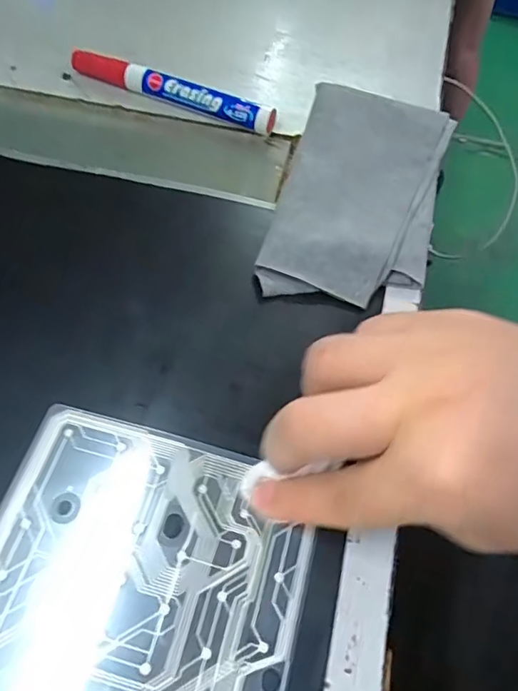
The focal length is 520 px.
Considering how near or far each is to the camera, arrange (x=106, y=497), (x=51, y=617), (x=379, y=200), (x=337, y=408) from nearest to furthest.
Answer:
(x=337, y=408)
(x=51, y=617)
(x=106, y=497)
(x=379, y=200)

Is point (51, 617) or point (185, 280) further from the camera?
point (185, 280)

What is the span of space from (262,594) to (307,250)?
15.5 centimetres

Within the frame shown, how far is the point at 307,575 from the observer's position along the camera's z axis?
195 mm

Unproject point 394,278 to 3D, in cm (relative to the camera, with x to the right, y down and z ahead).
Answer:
(6.9, -3.4, 26.1)

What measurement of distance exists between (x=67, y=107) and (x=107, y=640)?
0.303 meters

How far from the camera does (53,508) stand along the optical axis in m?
0.203

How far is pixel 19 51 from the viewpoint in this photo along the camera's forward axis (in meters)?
0.354

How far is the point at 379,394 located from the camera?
0.537 feet

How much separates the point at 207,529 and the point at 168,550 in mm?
17

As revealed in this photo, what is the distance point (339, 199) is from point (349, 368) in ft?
0.427

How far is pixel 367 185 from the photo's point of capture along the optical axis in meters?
0.280

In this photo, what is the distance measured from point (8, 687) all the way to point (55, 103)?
1.037ft

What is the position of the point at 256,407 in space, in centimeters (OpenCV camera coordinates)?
(-0.1, 2.8, 23.3)

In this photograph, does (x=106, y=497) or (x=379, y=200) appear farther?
(x=379, y=200)

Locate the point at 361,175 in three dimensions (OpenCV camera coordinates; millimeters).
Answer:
(56, -93, 282)

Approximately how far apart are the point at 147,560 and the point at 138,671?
0.036 m

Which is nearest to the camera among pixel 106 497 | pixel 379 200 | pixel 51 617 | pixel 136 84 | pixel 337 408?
pixel 337 408

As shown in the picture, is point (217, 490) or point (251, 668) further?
point (217, 490)

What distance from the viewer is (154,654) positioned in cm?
18.1

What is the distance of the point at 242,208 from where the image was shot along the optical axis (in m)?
0.286

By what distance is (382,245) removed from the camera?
0.259 m

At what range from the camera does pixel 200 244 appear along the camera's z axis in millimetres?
291
